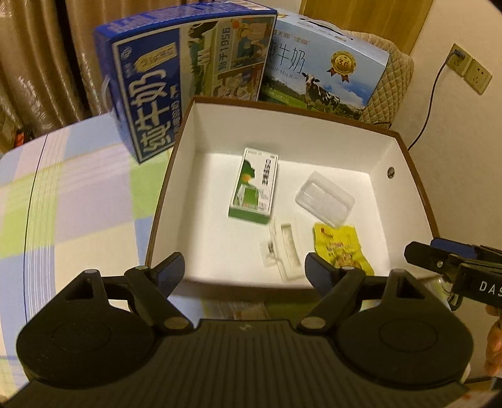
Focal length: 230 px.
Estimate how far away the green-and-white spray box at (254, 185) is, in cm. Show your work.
True size ≈ 5.4 cm
Edges: (236, 181), (273, 190)
Size in the image = sqrt((273 - 236)^2 + (190 - 181)^2) = 38 px
Distance = focal length * true size / size in the image = 230 * 5.4 / 38 = 32.7 cm
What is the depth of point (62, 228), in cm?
28.5
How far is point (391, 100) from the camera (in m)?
0.652
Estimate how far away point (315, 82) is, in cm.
39.9
